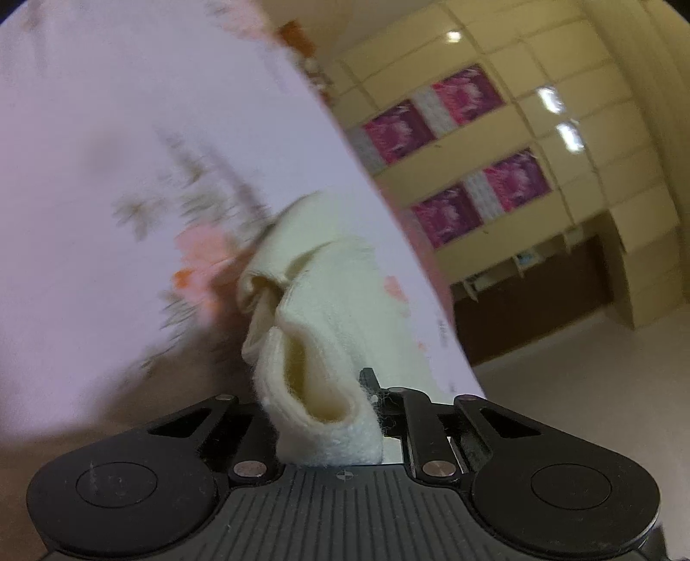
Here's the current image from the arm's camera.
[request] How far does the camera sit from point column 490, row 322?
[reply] Point column 490, row 322 is at a depth of 3.305 m.
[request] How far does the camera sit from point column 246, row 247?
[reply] Point column 246, row 247 is at a depth of 0.165 m.
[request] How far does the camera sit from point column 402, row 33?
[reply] Point column 402, row 33 is at a depth of 1.791 m.
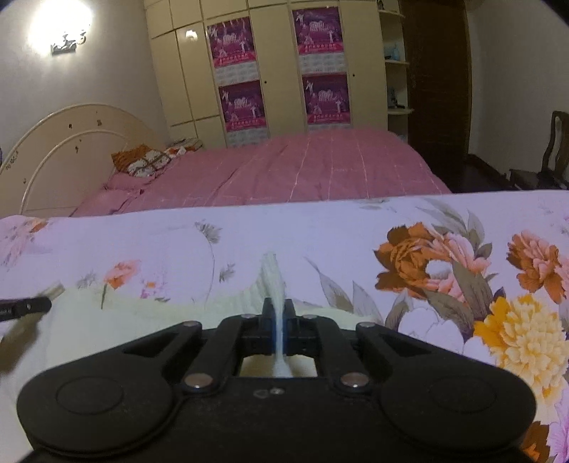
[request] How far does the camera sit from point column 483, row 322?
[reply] Point column 483, row 322 is at a depth of 0.168 m.
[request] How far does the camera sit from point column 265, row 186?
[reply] Point column 265, row 186 is at a depth of 1.072 m.
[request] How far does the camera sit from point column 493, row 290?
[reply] Point column 493, row 290 is at a depth of 0.189 m.
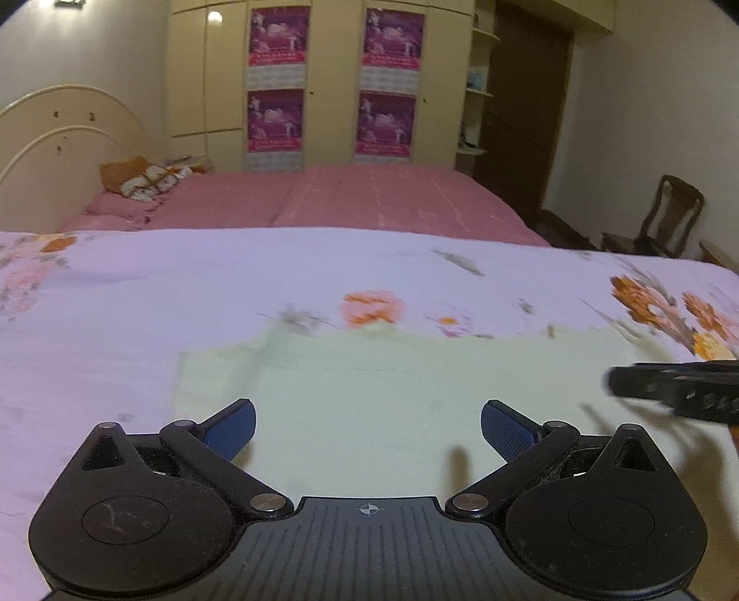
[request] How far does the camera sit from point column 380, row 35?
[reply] Point column 380, row 35 is at a depth of 1.720 m.
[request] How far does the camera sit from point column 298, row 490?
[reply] Point column 298, row 490 is at a depth of 0.166 m.
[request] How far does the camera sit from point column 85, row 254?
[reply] Point column 85, row 254 is at a depth of 0.316 m.
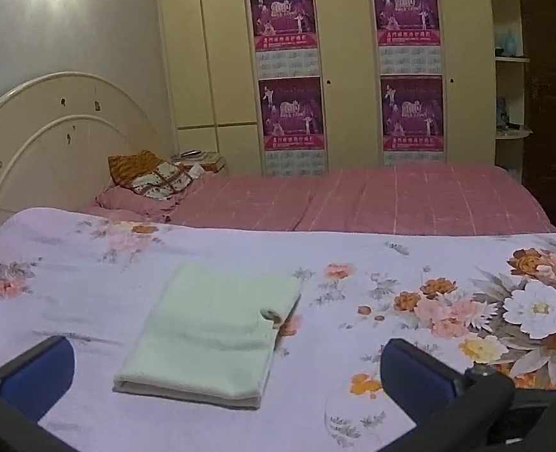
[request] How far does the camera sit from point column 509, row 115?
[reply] Point column 509, row 115 is at a depth of 3.141 m.
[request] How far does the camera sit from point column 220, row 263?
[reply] Point column 220, row 263 is at a depth of 0.844 m.
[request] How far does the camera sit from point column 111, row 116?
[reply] Point column 111, row 116 is at a depth of 2.203 m.
